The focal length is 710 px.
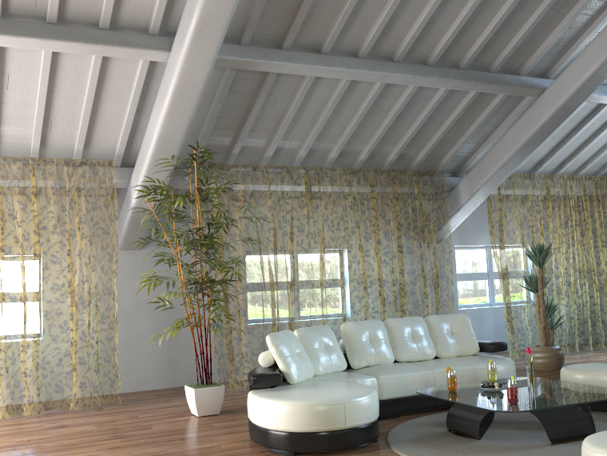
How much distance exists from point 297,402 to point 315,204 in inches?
362

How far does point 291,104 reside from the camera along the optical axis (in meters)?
7.63

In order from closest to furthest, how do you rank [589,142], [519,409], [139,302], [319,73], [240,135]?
[519,409] < [319,73] < [240,135] < [139,302] < [589,142]

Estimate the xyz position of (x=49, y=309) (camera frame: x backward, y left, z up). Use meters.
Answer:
(-13.27, 4.74, -1.51)

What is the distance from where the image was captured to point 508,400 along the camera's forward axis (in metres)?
4.80

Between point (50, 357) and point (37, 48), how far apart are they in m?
8.68

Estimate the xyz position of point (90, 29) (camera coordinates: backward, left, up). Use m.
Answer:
(-6.00, 1.81, 1.69)

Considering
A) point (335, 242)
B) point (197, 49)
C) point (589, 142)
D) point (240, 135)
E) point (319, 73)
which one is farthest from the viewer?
point (335, 242)

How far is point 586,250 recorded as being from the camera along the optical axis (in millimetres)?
16994

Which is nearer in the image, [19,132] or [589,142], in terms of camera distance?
[19,132]

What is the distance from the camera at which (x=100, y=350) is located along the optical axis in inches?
507

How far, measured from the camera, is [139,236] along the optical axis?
8.19m

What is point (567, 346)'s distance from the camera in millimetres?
15905

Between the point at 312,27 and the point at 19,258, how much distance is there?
9084 mm

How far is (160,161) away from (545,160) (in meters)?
5.74

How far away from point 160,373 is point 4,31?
14.4 feet

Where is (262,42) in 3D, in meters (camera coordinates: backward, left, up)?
(-6.74, 0.39, 1.77)

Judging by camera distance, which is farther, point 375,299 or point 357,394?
point 375,299

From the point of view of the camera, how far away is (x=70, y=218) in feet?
42.0

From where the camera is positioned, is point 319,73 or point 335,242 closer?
point 319,73

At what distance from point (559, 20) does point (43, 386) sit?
1043 cm

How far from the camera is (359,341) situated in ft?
21.2

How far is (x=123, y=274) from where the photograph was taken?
8.37m
